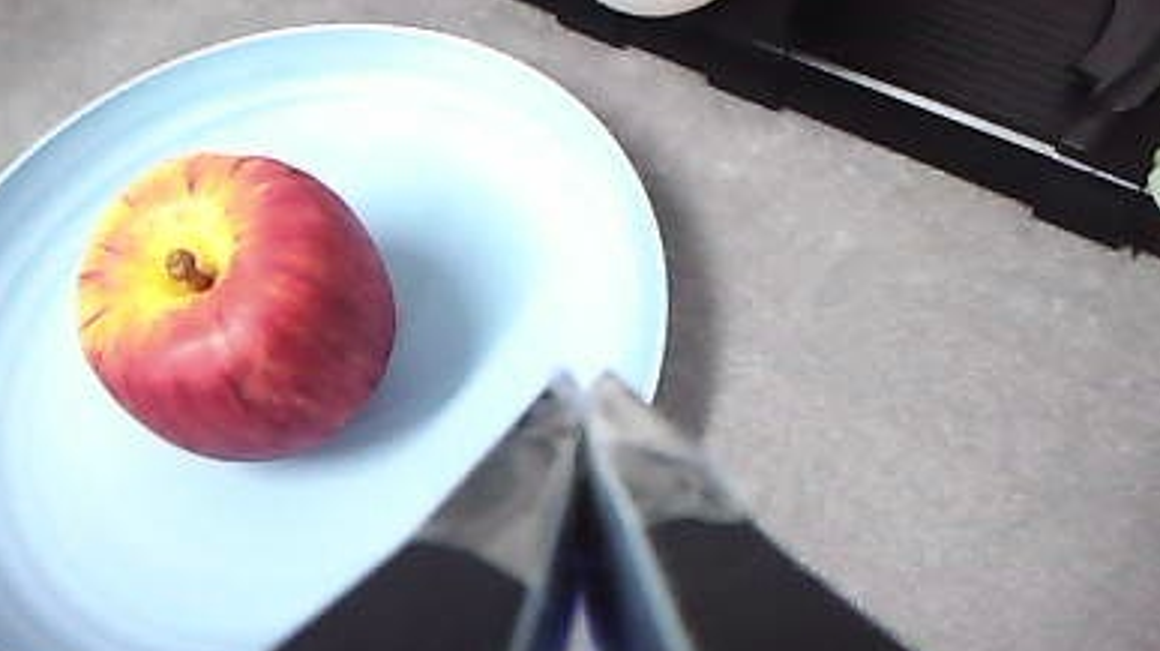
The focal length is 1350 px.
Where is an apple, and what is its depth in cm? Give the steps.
Position in the image: (232, 292)
Edges: (123, 194), (348, 419)
Apparent size = √((348 - 123)² + (419 - 194)²) = 318 px
Physical size ≈ 7.4 cm
Depth = focal length · physical size / apparent size = 1350 · 7.4 / 318 = 31.4 cm
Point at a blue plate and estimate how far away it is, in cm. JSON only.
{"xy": [64, 541], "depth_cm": 33.4}
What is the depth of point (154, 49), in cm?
44.0
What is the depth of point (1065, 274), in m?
0.354
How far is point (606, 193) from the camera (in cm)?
36.1
